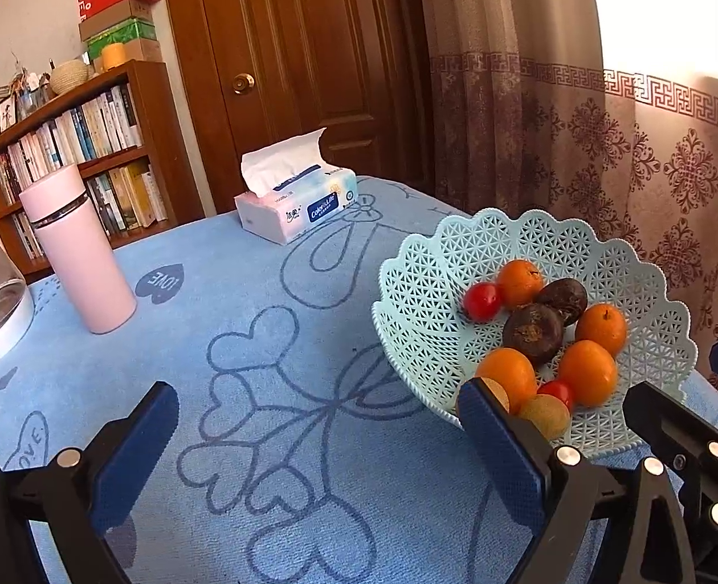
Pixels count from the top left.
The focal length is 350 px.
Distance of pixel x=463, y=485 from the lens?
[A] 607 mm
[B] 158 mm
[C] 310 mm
B
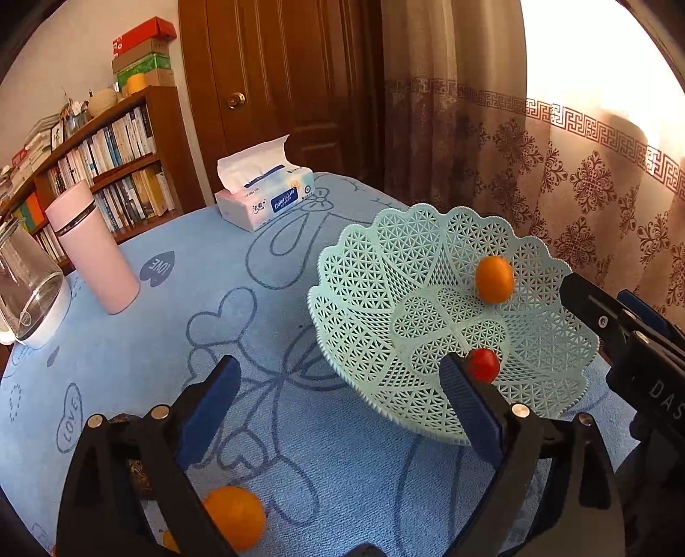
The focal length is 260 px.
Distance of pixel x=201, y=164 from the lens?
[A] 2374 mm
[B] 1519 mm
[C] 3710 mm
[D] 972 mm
D
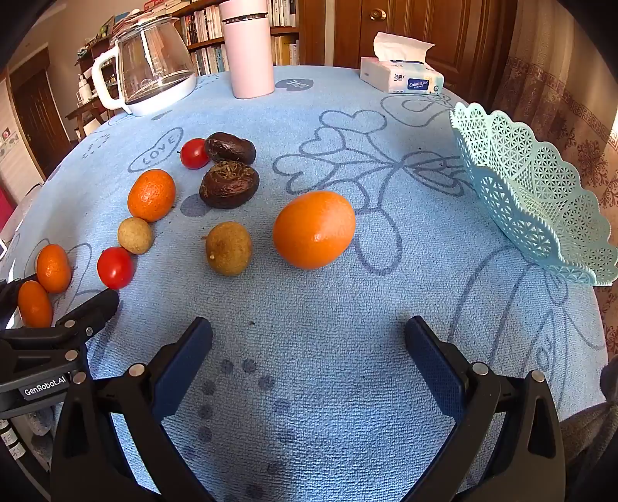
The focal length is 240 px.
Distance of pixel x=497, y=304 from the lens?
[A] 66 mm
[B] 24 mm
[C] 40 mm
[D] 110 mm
D
